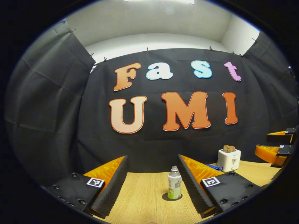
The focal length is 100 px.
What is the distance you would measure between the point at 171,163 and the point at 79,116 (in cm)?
91.4

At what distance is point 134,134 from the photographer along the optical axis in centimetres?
72.0

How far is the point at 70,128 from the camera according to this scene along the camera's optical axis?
602 mm

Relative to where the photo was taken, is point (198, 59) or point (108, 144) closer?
point (108, 144)

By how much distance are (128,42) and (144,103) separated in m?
1.456

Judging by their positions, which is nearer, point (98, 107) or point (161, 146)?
point (161, 146)

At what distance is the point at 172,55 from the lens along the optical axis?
3.220ft

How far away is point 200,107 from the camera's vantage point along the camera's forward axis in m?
0.698

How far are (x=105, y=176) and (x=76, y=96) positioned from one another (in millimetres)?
992

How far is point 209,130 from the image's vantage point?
0.651 meters

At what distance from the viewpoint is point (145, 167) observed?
666mm

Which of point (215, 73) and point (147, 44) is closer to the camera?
point (215, 73)

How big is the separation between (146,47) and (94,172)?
1662 mm

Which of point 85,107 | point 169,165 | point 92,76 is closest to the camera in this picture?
point 169,165

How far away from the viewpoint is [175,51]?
0.996 m

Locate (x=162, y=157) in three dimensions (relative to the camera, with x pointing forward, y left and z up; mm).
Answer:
(664, -95, -385)

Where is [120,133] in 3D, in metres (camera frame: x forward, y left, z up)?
(0.736, 0.222, -0.187)

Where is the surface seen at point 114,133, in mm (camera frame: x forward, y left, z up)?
(744, 286, -190)

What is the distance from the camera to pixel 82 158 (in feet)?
2.056

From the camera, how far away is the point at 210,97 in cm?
70.9

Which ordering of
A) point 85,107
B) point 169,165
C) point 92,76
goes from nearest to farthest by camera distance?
1. point 169,165
2. point 85,107
3. point 92,76

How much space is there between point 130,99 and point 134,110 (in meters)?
0.125

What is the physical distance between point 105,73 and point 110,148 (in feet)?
3.155
